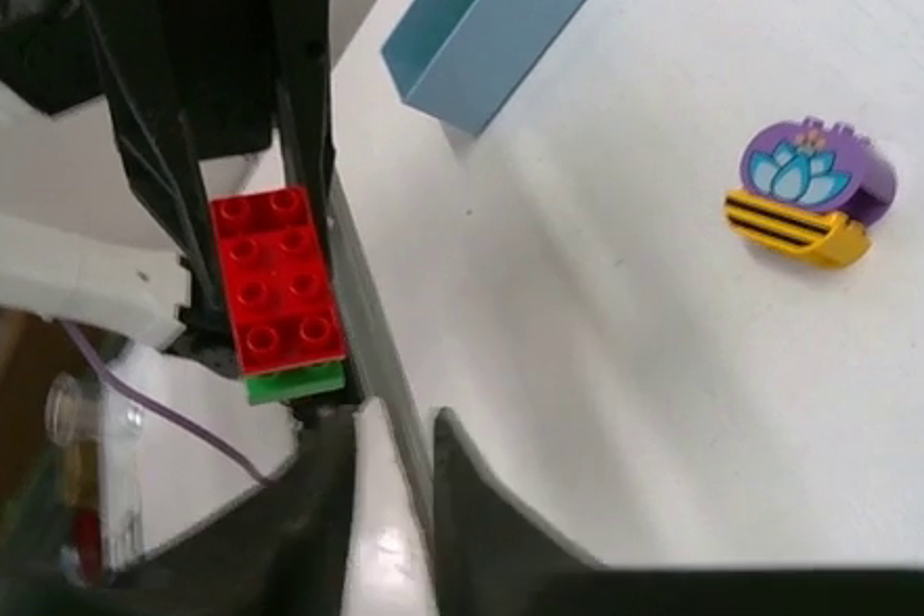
Q: Which side of the frame, right or left, is free of the purple rounded lego at (811, 164)?
A: left
Q: Which edge of the image, right or left, is the red lego at (275, 279) closer to than the gripper is?
A: left
Q: Using top-left origin pixel coordinates, which of the red lego at (275, 279) or the purple rounded lego at (811, 164) has the minimum vertical coordinate?
A: the purple rounded lego
Q: Reading the photo as a north-up map, which of the purple rounded lego at (811, 164) or the red lego at (275, 279) would you reach first when walking in from its northern edge?
A: the purple rounded lego
Q: Would turning the camera to the left make the red lego at (275, 279) drift toward the edge of the frame?
A: no
